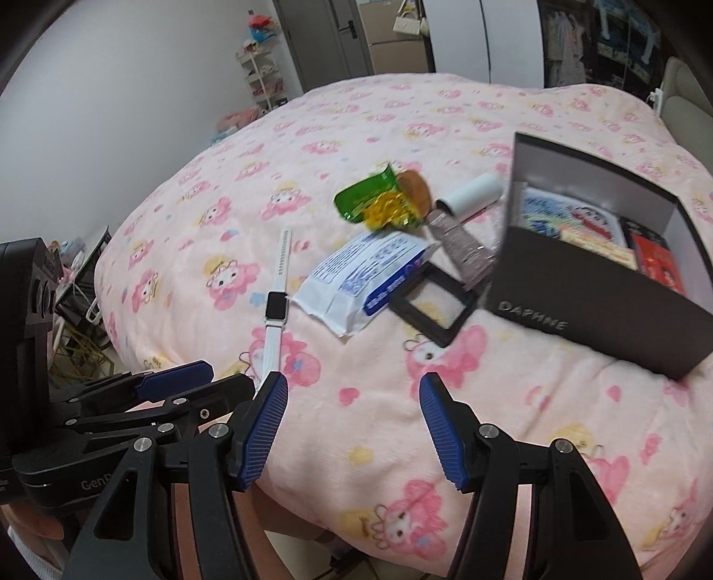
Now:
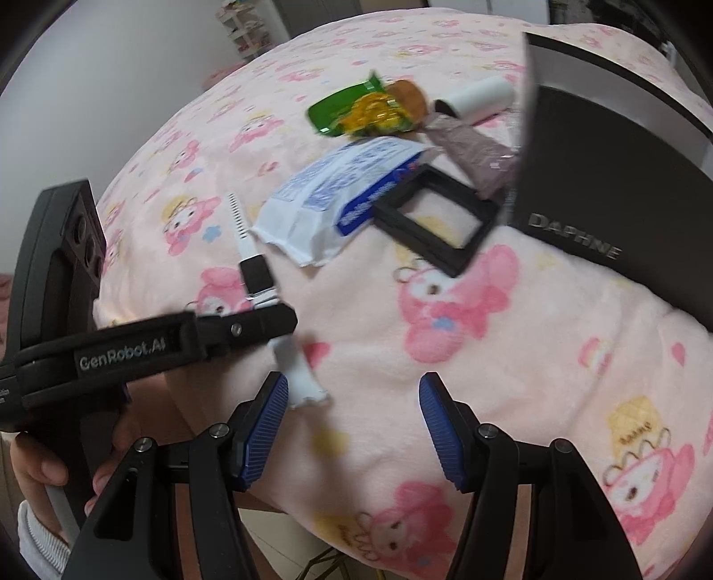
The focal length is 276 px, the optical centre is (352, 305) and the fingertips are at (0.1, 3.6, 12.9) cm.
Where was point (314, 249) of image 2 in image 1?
[347, 324]
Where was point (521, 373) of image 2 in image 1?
[485, 410]
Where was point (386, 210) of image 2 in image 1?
[398, 298]
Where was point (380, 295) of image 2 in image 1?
[393, 358]
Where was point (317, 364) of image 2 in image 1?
[350, 404]
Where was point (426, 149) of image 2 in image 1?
[429, 246]
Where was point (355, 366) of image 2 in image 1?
[377, 406]
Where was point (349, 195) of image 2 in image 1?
[373, 286]
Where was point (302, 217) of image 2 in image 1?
[338, 298]
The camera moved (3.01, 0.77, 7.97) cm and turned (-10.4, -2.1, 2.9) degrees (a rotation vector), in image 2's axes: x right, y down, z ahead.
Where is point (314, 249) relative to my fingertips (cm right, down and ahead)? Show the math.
Match in image 1: (347, 324)
Lens distortion: small
With the camera's turn undone = (347, 324) rotated by (10.4, 2.1, -2.9) degrees = (357, 274)
Shift in x = 357 - 314 = 43 px
Pixels from centre = 357 - 352 = 5 px
Depth = (focal length * move right - pixels from centre * move ahead) / shift = (276 * 3.01 - 5 * 7.97) / 43 = (830.76 - 39.85) / 43 = 790.91 / 43 = 18.4 cm
Right of the camera = (x - centre x) * depth / focal length = (314 - 352) * 18.4 / 276 = -2.5 cm
Down from the camera = (y - centre y) * depth / focal length = (249 - 305) * 18.4 / 276 = -3.7 cm
Offset = (right, down, depth) - fingertips = (-2.5, -3.7, 18.4) - (0.1, 3.6, 12.9) = (-2.6, -7.3, 5.5) cm
Is that point where the fingertips would close? no
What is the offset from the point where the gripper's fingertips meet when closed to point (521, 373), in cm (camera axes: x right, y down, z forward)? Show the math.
Match in image 1: (485, 410)
Lens distortion: significant, but it mostly cancels in the depth
With the camera's turn undone = (485, 410) rotated by (10.4, 2.1, -2.9) degrees = (495, 350)
Shift in x = 495 - 521 = -26 px
Pixels from centre = 495 - 352 = 143 px
Depth = (focal length * move right - pixels from centre * move ahead) / shift = (276 * 3.01 - 143 * 7.97) / (-26) = (830.76 - 1139.71) / (-26) = -308.95 / (-26) = 11.9 cm
Right of the camera: about 8.7 cm
Down from the camera: about 3.5 cm
Offset = (right, down, depth) - fingertips = (8.7, 3.5, 11.9) - (0.1, 3.6, 12.9) = (8.6, -0.1, -1.0) cm
Is that point where the fingertips would close? no
